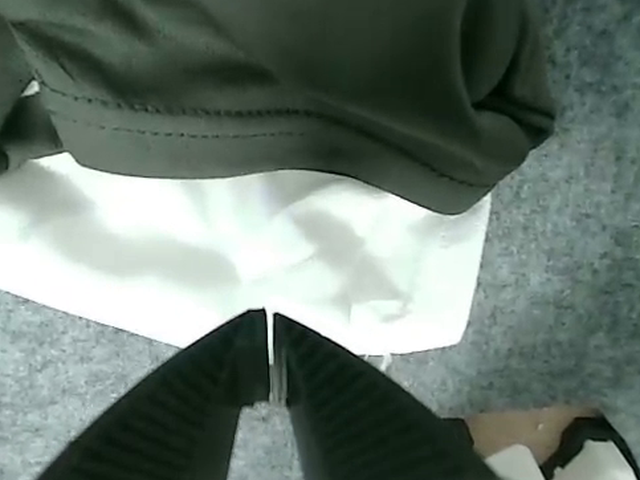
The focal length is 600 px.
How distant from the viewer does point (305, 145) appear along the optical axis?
0.502 feet

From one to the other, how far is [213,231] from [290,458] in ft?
0.361

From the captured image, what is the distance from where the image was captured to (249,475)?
226 millimetres

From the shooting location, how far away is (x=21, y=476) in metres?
0.223

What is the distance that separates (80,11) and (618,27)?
13.9cm

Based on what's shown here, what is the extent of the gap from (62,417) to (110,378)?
2.5 cm

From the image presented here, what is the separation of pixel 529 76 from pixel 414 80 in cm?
3.6

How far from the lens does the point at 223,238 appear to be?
153 mm

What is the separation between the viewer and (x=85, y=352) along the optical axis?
0.665 ft

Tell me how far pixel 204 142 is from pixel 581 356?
14.8 cm

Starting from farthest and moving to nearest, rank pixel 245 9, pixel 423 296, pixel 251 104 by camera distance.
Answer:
pixel 423 296 > pixel 251 104 > pixel 245 9

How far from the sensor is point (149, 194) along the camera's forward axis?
147 millimetres

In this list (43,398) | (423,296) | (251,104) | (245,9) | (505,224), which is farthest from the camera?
(43,398)

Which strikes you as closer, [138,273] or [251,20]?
[251,20]

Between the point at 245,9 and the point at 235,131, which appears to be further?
the point at 235,131

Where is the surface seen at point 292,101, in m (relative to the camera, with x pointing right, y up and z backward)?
(-0.007, 0.034, -0.144)

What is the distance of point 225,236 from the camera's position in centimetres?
15.3

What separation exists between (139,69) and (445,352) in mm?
132

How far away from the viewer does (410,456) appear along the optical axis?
8.8 cm

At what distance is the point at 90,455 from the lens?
89 mm

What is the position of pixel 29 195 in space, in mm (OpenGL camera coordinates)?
(-68, 10, -139)

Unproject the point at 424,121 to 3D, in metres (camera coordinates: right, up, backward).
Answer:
(0.021, 0.023, -0.118)

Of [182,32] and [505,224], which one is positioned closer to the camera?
[182,32]
